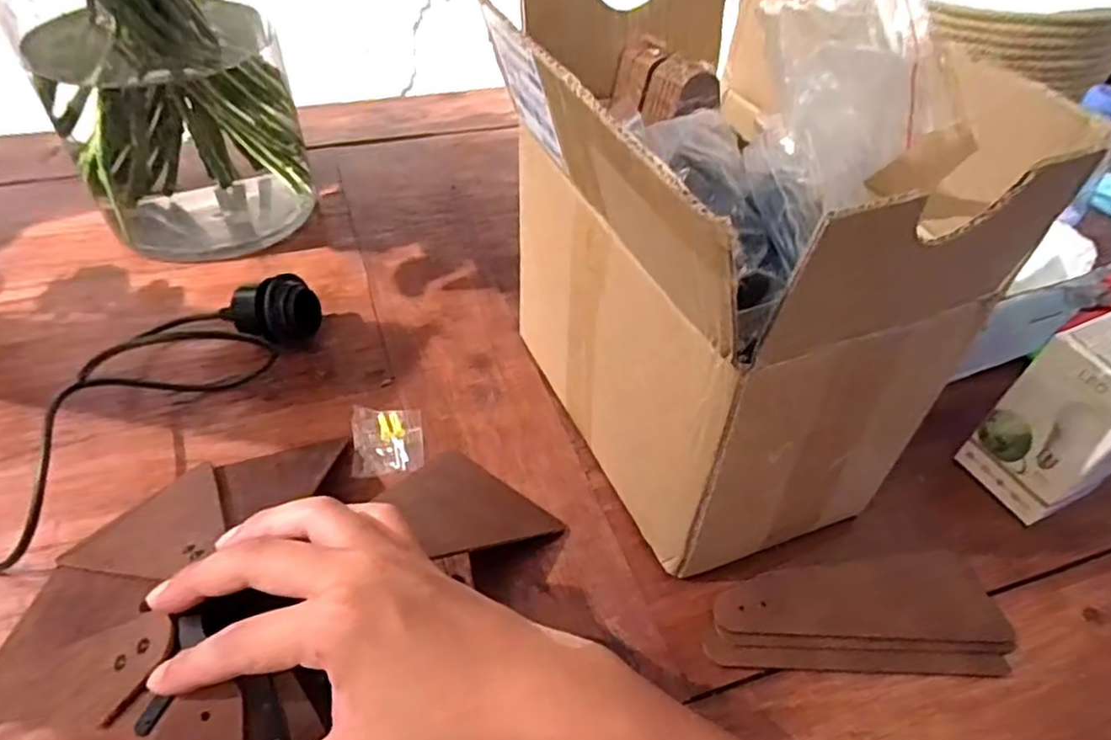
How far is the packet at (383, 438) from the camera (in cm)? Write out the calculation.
Opposite edges: (353, 442), (424, 442)
Actual size ≈ 5.1 cm
Apparent size = 424 - 353 = 71 px
Focal length ≈ 660 px
Depth = focal length · actual size / apparent size = 660 · 5.1 / 71 = 47.4 cm
